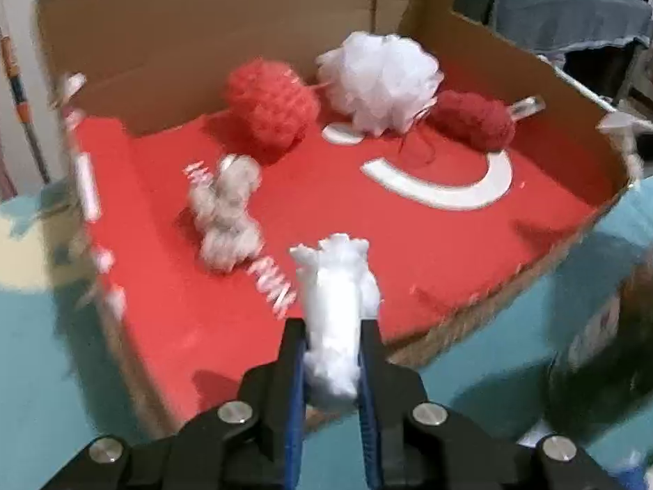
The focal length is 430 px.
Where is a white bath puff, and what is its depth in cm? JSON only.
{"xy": [377, 76], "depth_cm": 30.6}
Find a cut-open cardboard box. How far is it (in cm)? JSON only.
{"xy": [204, 20], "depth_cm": 27.9}
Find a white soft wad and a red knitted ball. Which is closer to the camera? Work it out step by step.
White soft wad: pixel (332, 299), depth: about 11.3 cm
Red knitted ball: pixel (270, 111), depth: about 27.3 cm
Depths: 11.3 < 27.3
Answer: white soft wad
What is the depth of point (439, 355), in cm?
21.0
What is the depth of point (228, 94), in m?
0.295
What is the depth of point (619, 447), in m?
0.171
